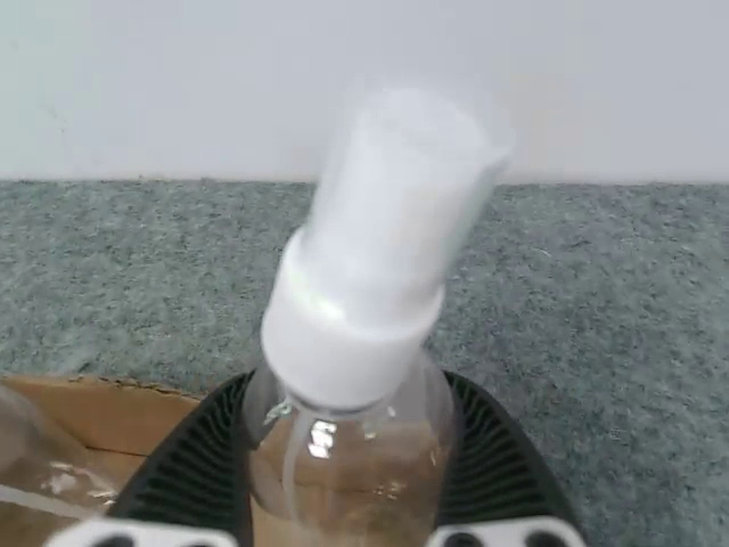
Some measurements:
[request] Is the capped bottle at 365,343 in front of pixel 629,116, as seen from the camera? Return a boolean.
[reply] true
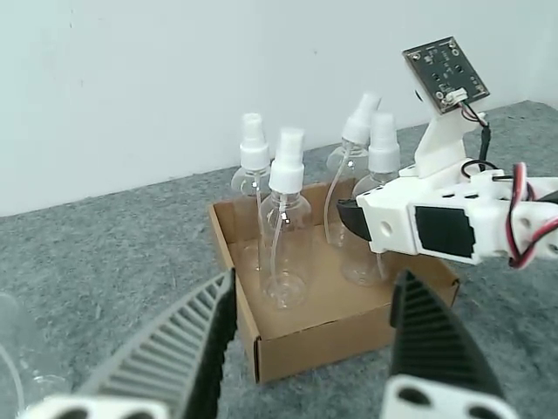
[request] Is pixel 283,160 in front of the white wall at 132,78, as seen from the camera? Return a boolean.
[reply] true
